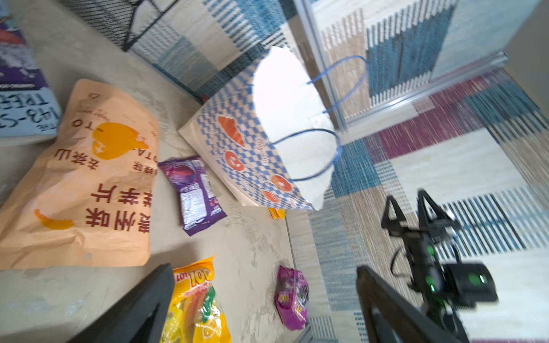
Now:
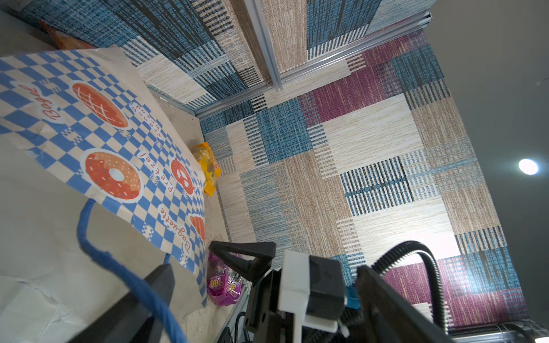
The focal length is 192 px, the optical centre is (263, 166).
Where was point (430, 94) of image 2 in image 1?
[524, 126]
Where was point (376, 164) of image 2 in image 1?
[461, 201]
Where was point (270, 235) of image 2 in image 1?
[337, 270]
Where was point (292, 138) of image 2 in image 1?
[359, 174]
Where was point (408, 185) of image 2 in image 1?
[513, 228]
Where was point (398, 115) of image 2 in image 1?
[482, 149]
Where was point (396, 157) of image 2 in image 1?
[488, 194]
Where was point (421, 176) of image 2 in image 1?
[530, 218]
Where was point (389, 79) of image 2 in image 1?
[465, 115]
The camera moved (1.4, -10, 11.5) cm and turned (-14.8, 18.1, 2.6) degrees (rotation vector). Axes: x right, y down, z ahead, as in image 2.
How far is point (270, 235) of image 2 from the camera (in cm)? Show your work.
In image 1: (337, 270)
Lens distortion: small, but non-square pixels can throw off triangulation
Estimated depth ≈ 80.9 cm
